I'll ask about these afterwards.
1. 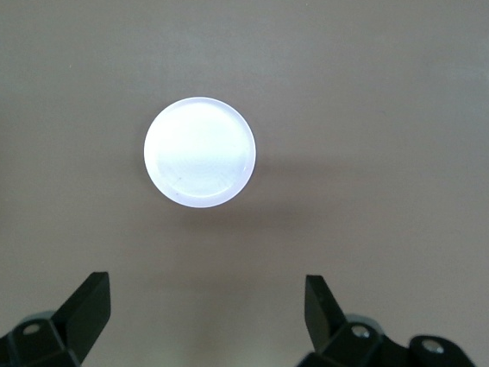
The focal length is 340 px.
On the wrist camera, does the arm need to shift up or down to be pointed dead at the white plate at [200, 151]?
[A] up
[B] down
A
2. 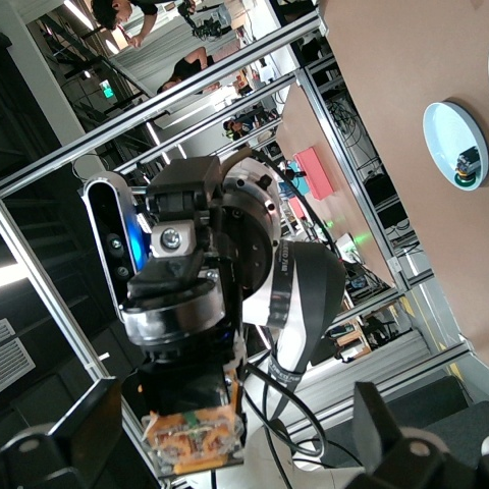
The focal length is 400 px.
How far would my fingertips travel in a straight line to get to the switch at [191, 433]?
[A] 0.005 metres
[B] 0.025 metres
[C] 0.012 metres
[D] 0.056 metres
D
